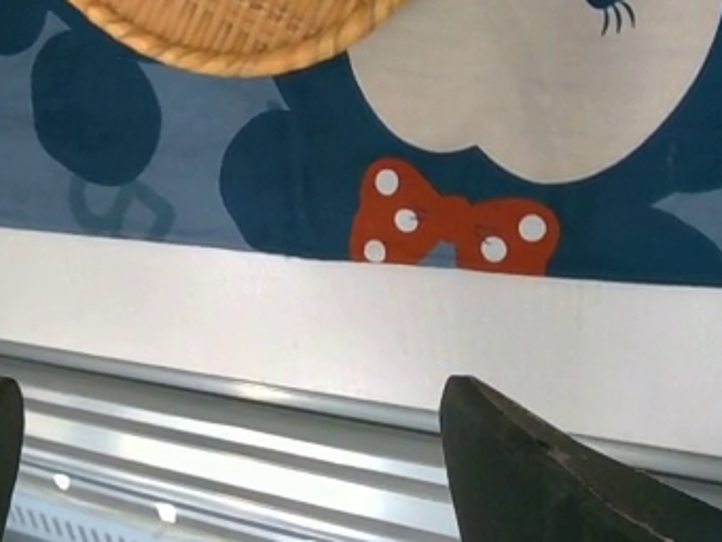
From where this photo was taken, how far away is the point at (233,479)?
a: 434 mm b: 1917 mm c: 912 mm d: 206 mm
a
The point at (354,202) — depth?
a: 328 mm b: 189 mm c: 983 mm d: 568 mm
a
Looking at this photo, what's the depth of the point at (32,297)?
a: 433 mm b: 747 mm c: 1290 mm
a
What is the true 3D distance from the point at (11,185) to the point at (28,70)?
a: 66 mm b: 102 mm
a
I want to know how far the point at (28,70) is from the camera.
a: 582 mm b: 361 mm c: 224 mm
b
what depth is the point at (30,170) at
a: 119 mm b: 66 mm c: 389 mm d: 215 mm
c
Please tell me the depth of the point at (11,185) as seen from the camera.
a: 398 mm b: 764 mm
a
